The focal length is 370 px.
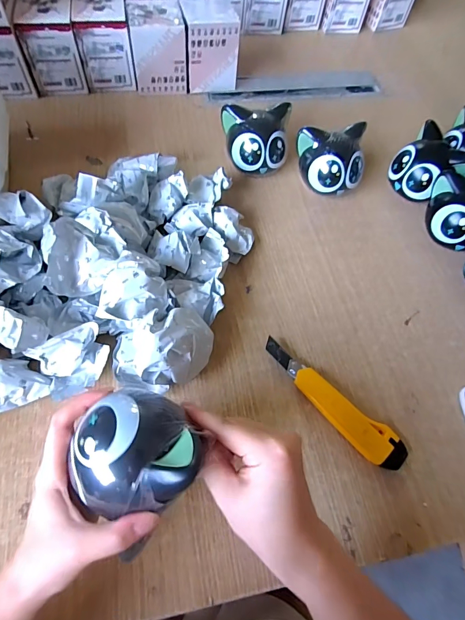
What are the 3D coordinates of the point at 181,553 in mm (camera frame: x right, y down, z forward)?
(-48, 229, 351)

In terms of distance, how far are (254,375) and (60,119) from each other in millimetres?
549

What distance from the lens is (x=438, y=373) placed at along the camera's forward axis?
45.5cm

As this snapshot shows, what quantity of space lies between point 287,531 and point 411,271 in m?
0.41

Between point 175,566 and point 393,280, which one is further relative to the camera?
point 393,280

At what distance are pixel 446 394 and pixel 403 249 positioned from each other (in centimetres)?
21.5

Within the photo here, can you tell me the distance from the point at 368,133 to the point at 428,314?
14.28 inches

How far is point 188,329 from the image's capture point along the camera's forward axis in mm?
394

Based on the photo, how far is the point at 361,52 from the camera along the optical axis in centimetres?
86.7

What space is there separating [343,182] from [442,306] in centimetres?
22.1

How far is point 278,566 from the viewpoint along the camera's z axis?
24.8cm

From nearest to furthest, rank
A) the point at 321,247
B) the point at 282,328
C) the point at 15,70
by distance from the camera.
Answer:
the point at 282,328 < the point at 321,247 < the point at 15,70

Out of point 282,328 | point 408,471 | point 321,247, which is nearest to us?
point 408,471

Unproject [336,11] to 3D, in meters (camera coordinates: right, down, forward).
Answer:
(0.223, -0.644, 0.805)

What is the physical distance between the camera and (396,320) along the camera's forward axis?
48.5cm

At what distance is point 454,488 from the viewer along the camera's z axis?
0.39 m

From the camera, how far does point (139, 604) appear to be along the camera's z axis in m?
0.33

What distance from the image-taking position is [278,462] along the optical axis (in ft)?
0.81

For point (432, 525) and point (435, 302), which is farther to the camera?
point (435, 302)

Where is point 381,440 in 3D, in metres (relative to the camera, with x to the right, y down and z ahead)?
(0.158, 0.139, 0.396)

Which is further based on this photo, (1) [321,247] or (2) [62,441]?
(1) [321,247]

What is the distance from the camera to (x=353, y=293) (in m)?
0.50

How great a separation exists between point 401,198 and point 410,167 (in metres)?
0.06
